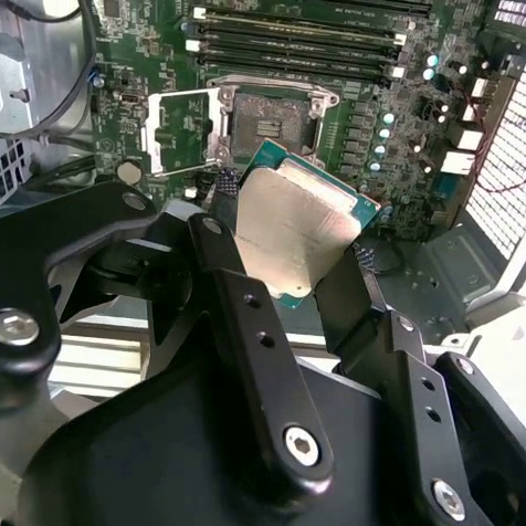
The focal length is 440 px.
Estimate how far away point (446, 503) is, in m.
0.065
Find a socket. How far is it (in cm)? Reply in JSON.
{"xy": [272, 123], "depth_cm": 35.0}
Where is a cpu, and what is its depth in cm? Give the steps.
Position in the image: (294, 227)
Endpoints: (237, 195), (338, 258)
Apparent span = sqrt((338 - 237)^2 + (258 - 195)^2) = 119 px
True span: about 4.0 cm
Distance = focal length * true span / apparent span = 440 * 4.0 / 119 = 14.8 cm
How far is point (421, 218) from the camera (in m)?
0.399
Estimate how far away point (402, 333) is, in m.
0.115
